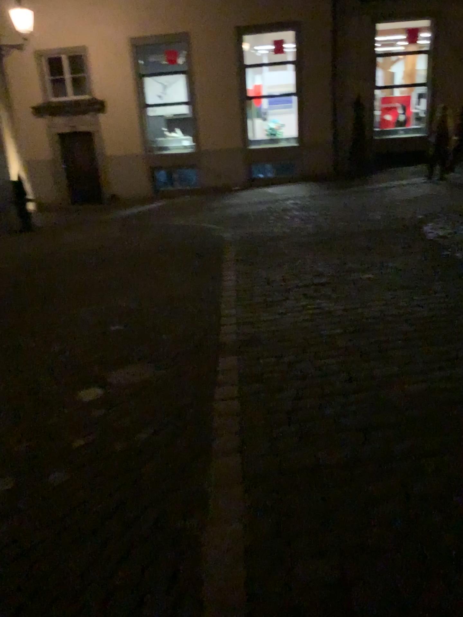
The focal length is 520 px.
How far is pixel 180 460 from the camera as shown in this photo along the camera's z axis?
2420 millimetres

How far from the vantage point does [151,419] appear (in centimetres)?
281

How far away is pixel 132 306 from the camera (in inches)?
191

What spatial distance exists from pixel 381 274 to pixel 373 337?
59.6 inches

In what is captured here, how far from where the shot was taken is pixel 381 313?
3.94 metres

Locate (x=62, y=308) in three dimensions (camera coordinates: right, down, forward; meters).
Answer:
(-1.61, 0.06, 4.93)

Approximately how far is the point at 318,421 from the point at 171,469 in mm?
775

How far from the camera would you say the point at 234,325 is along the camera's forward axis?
4.10 m

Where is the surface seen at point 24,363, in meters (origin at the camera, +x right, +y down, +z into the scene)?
(-1.47, 0.44, 3.68)

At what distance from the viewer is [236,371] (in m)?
3.29

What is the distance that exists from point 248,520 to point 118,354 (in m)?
2.03

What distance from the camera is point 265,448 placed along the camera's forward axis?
243 centimetres

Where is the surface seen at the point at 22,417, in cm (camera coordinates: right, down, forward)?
(-118, 65, 290)

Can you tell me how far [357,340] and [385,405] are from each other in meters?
0.91

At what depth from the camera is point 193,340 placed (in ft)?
12.8

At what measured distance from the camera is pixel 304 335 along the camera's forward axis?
147 inches
